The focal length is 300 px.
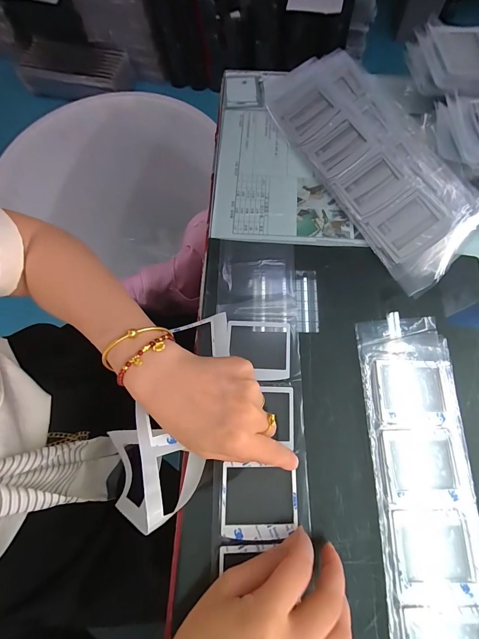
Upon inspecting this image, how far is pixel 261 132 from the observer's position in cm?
41.1

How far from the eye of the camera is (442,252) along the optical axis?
0.320m

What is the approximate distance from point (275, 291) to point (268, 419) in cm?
14.1

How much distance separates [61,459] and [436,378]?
40.7 cm

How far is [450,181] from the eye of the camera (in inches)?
12.73

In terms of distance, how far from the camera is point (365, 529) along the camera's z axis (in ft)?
0.838

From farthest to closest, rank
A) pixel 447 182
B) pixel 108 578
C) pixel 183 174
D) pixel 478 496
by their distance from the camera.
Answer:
pixel 183 174, pixel 108 578, pixel 447 182, pixel 478 496

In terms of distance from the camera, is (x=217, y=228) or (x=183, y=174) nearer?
(x=217, y=228)

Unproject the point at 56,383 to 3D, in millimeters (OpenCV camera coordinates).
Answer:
(-235, 82, 416)

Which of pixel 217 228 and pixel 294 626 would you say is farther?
pixel 217 228

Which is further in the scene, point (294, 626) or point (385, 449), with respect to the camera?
point (385, 449)

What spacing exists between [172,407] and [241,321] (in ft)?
0.406

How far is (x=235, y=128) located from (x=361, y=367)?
359 millimetres

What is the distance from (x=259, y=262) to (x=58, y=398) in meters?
0.316

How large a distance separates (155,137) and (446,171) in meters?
0.731

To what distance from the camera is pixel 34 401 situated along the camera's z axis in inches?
13.65

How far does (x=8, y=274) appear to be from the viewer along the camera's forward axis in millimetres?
294

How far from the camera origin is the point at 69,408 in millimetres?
418

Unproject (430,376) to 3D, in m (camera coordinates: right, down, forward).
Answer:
(0.194, 0.057, 0.287)

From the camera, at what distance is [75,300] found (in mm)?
298

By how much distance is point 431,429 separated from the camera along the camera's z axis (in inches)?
10.69

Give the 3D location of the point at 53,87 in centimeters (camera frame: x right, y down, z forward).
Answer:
(-93.9, -119.1, 159.1)

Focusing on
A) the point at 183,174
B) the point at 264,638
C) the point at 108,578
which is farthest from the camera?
the point at 183,174
